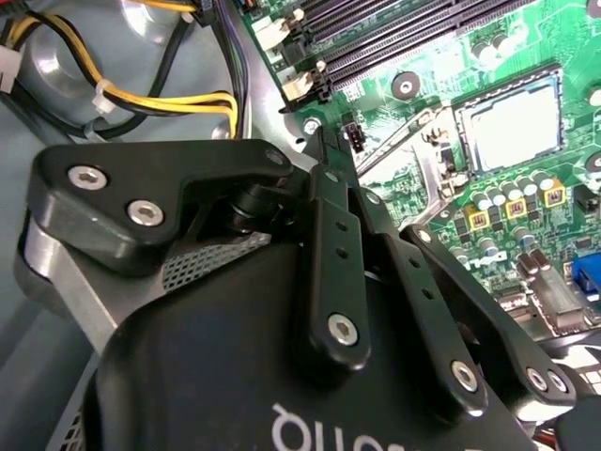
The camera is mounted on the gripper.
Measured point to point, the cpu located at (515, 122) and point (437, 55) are 4.6 centimetres apart.
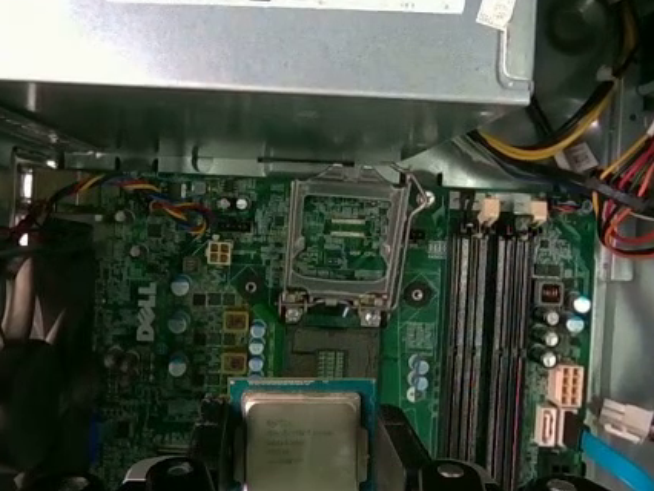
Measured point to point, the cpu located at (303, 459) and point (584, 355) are 18.3 centimetres apart.
